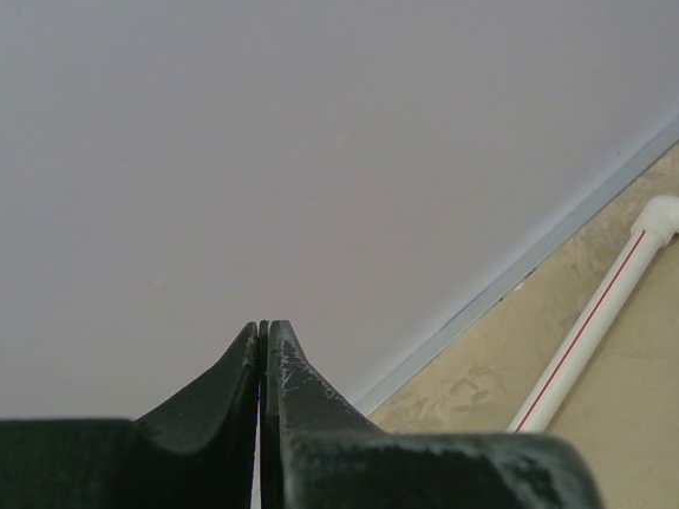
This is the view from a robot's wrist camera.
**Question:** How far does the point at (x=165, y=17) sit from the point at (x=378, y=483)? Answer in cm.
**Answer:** roughly 35.1 centimeters

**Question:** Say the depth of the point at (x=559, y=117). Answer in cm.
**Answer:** roughly 53.1 centimeters

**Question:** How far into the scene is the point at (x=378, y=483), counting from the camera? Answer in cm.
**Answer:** roughly 3.1 centimeters

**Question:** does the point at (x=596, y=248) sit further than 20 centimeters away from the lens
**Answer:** yes

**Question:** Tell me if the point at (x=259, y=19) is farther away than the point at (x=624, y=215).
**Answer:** no

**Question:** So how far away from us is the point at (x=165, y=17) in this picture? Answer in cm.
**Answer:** roughly 31.8 centimeters

